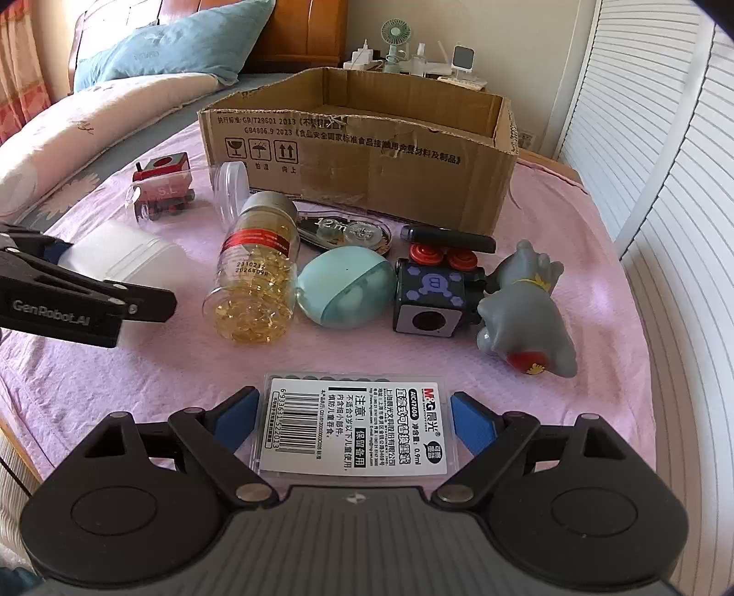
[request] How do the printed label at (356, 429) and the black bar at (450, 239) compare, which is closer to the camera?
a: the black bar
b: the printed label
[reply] b
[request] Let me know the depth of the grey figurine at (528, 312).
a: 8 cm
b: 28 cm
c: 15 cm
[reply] c
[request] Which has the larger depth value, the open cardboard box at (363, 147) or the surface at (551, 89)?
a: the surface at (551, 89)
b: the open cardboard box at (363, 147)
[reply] a
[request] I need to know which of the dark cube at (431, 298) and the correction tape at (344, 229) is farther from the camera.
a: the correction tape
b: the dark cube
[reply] a
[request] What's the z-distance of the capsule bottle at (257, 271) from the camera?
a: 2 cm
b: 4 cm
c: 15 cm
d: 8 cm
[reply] c
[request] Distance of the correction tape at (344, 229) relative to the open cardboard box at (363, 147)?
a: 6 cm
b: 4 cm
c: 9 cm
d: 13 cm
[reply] a
